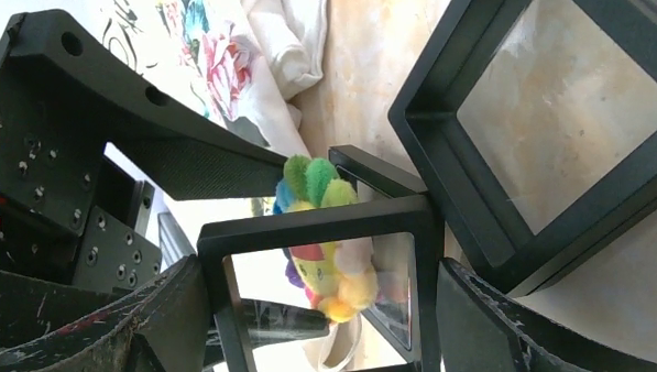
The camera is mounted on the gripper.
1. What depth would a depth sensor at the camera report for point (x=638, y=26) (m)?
0.086
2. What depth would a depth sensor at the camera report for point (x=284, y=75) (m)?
0.243
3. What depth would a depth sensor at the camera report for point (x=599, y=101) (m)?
0.113
